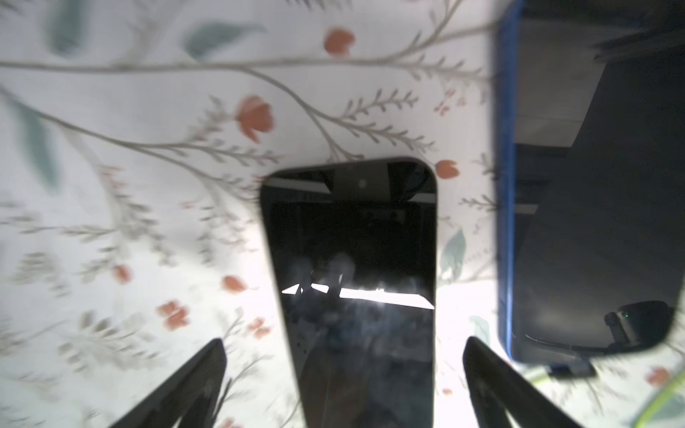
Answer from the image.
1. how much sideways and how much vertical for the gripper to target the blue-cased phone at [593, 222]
right: 99 mm and up: 43 mm
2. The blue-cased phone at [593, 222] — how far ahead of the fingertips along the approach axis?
about 20 mm
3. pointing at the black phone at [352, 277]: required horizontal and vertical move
right: 5 mm and up: 12 mm
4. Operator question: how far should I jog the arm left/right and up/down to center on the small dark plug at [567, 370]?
right: 111 mm and down: 30 mm
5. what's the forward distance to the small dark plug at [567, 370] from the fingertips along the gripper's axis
about 11 mm
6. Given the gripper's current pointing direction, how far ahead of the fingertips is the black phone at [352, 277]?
about 26 mm
